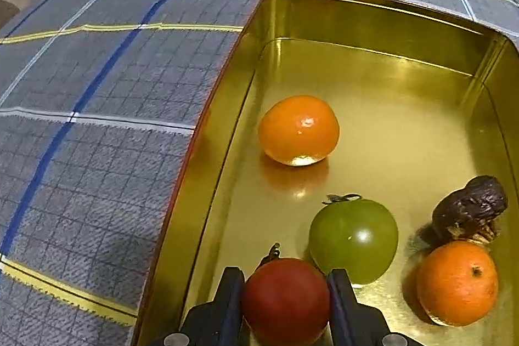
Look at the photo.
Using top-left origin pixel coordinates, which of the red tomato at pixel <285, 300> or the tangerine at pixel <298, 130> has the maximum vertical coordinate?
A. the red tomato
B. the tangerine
A
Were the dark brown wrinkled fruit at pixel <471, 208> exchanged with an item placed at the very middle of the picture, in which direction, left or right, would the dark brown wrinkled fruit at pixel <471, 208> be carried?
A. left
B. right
A
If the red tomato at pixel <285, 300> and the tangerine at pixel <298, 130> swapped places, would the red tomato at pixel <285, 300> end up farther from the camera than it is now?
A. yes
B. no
A
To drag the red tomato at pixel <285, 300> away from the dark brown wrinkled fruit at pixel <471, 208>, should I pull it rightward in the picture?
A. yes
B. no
B
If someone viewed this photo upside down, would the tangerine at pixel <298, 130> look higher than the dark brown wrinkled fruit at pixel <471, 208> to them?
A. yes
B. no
B
